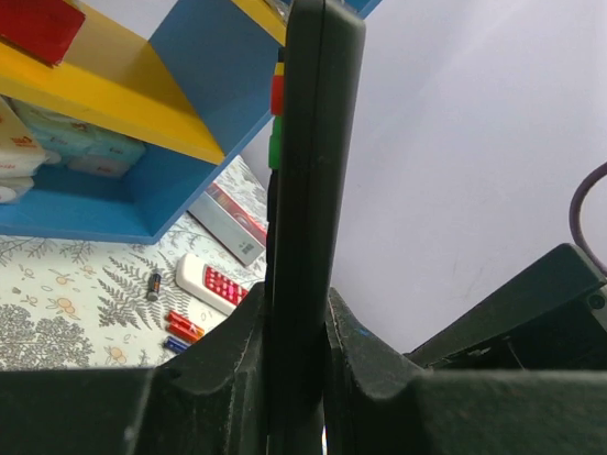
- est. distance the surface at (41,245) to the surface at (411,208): 0.626 metres
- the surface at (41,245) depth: 0.378 metres
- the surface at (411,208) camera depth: 0.822 metres
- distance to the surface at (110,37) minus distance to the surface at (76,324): 0.083 metres
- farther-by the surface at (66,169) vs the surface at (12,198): 0.095 metres
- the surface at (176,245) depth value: 0.535 metres
